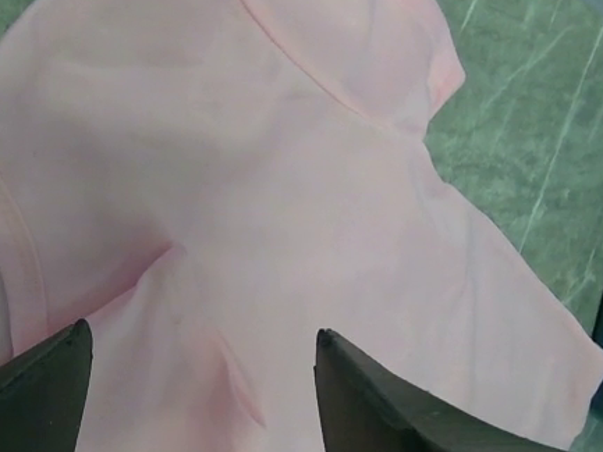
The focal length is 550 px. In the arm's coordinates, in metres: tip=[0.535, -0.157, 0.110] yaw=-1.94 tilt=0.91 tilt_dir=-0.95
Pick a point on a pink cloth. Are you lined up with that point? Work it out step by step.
Pink cloth: at (180, 160)
Where the gripper would land, going straight down: (84, 288)
Error right in the image ≈ 0.043 m
Error up in the image ≈ 0.052 m
Image right, in the arm's axes = (cos(yaw), sin(yaw)) = (cos(-1.94), sin(-1.94)) = (-0.361, -0.933)
Image up, in the arm's axes = (-sin(yaw), cos(yaw)) = (0.933, -0.361)
Move = error right × image right + error up × image up = 0.043 × (-0.361, -0.933) + 0.052 × (0.933, -0.361) = (0.033, -0.059) m
Target = tip + move = (0.535, -0.157) + (0.033, -0.059) = (0.568, -0.216) m
Distance to move = √(0.033² + (-0.059)²) = 0.068 m
Lined up (within 0.02 m)? 0.068 ≥ 0.02, so no
